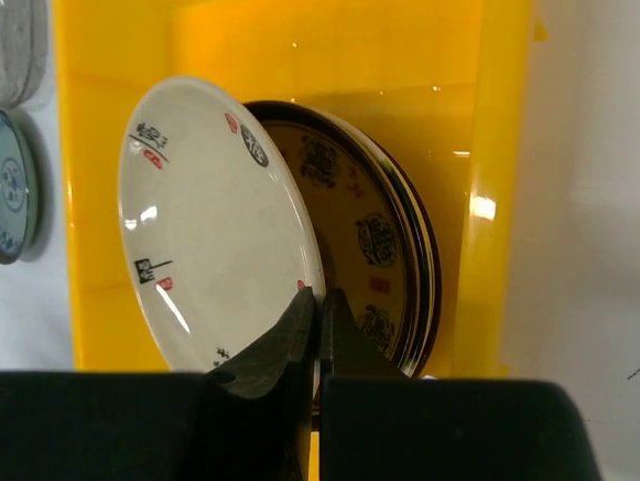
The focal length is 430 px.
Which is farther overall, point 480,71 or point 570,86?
point 570,86

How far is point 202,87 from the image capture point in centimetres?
15.3

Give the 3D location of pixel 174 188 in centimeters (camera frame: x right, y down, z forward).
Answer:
(-7.0, -2.5, 21.3)

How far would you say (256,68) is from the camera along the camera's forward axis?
0.24 meters

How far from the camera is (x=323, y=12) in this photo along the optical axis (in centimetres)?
20.9

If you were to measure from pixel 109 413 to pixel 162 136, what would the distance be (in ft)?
0.60

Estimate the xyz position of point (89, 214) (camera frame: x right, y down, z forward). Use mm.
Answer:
(-135, -15, 258)

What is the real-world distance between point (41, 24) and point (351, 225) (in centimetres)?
35.3

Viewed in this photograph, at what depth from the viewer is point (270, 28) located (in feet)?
0.75

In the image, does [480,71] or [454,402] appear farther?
[480,71]

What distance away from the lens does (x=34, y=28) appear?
375 mm

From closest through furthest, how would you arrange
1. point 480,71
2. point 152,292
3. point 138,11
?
point 480,71 → point 152,292 → point 138,11

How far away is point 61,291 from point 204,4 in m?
0.29

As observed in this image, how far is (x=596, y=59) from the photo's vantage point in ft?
0.49

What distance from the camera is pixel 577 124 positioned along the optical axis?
154 millimetres

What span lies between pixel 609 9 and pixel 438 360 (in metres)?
0.15

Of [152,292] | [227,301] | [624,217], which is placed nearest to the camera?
[624,217]

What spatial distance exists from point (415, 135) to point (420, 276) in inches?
2.61

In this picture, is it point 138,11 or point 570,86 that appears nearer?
point 570,86

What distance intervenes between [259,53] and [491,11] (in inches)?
5.95

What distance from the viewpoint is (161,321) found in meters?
0.23

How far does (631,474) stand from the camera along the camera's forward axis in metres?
0.15

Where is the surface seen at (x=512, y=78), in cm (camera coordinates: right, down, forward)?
(5.2, -4.3, 11.3)
